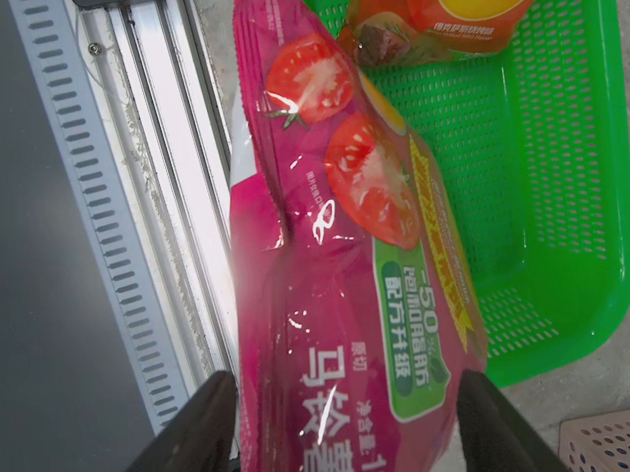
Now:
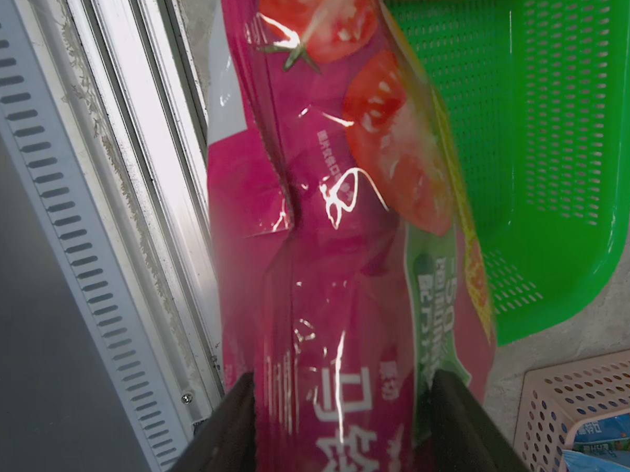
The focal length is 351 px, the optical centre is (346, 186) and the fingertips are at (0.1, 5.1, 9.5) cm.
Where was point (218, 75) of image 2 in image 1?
[237, 136]
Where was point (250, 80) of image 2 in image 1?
[258, 137]
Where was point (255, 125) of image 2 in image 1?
[261, 170]
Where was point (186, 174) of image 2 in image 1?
[218, 220]
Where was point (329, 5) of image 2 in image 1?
[316, 82]
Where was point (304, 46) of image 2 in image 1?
[298, 111]
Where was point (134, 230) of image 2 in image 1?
[174, 271]
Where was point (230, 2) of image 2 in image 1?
[245, 85]
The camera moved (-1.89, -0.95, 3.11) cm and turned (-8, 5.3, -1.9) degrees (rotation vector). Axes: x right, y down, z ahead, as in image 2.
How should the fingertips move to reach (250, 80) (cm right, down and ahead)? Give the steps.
Match in image 1: (258, 137)
Lens distortion: small
Corrected for the turn = (258, 137) rotated by (8, -5.3, 1.9) degrees = (222, 80)
Shift in x = 222 - 250 = -28 px
Pixels from centre = 222 - 346 = -124 px
Depth = (focal length × move right - pixels from centre × move ahead) / shift = (351 × (-1.89) - (-124) × 3.11) / (-28) = (-663.39 - (-385.64)) / (-28) = -277.75 / (-28) = 9.9 cm
Right of the camera ≈ -2.7 cm
Down from the camera ≈ -2.8 cm
From the fingertips = (right, down, depth) - fingertips = (-2.7, -2.8, 9.9) - (0.1, 5.1, 9.5) = (-2.8, -7.9, 0.4) cm
Between the fingers? no
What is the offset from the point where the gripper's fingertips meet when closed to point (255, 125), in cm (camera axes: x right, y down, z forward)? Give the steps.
Match in image 1: (261, 170)
Lens distortion: small
Corrected for the turn = (261, 170) rotated by (8, -5.3, 1.9) degrees = (225, 116)
Shift in x = 225 - 255 = -30 px
Pixels from centre = 225 - 346 = -121 px
Depth = (focal length × move right - pixels from centre × move ahead) / shift = (351 × (-1.89) - (-121) × 3.11) / (-30) = (-663.39 - (-376.31)) / (-30) = -287.08 / (-30) = 9.6 cm
Right of the camera ≈ -2.5 cm
Down from the camera ≈ -1.5 cm
From the fingertips = (right, down, depth) - fingertips = (-2.5, -1.5, 9.6) - (0.1, 5.1, 9.5) = (-2.6, -6.6, 0.1) cm
Between the fingers? no
